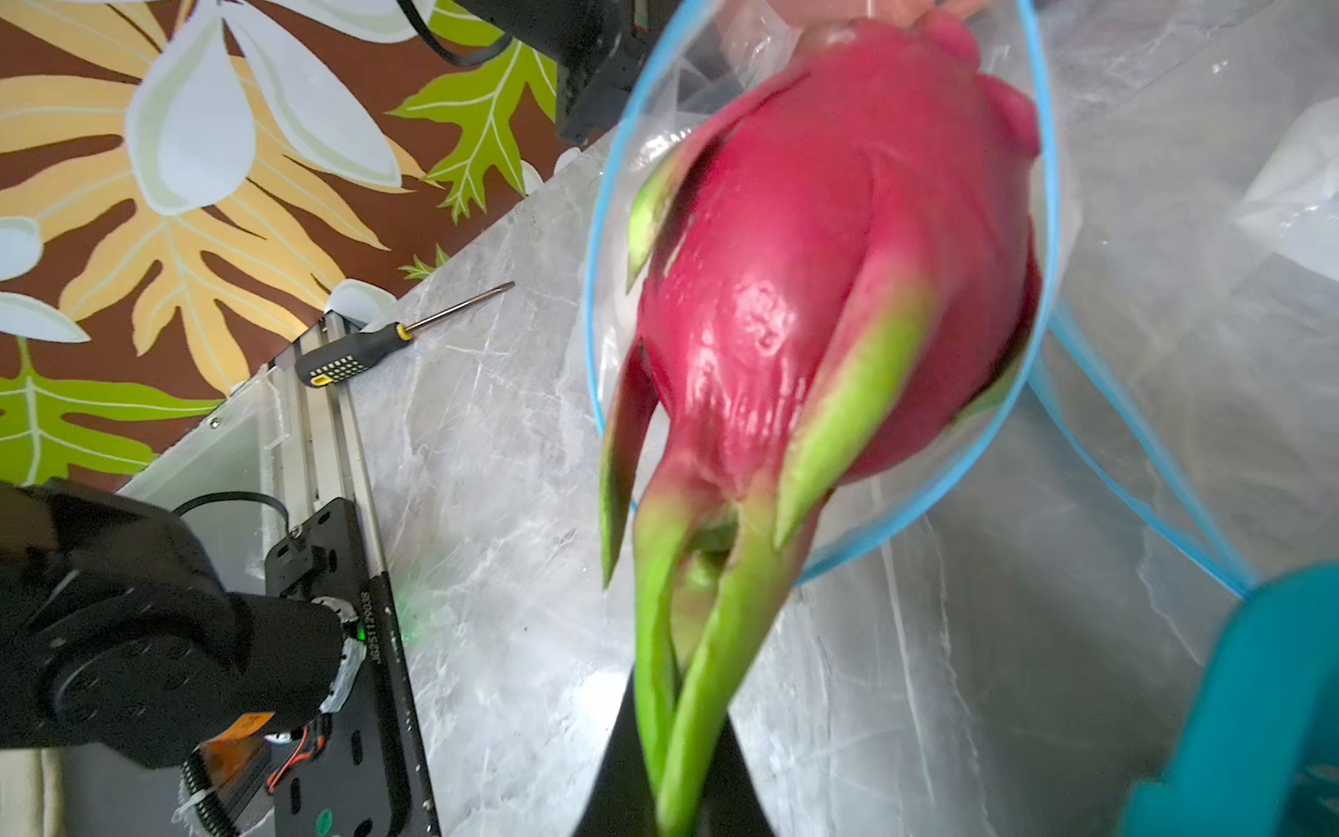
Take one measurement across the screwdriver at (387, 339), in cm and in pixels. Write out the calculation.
Actual span: about 18.5 cm
Edge pixels: (299, 376), (510, 288)
Span in pixels = sqrt((510 - 299)^2 + (376 - 288)^2) = 229 px
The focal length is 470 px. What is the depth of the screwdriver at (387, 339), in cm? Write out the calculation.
Distance = focal length * actual span / span in pixels = 470 * 18.5 / 229 = 38.0 cm
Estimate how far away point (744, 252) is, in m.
0.07
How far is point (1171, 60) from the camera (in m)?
0.27
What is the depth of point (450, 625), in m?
0.27
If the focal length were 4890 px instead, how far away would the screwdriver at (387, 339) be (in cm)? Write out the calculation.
Distance = focal length * actual span / span in pixels = 4890 * 18.5 / 229 = 395.0 cm
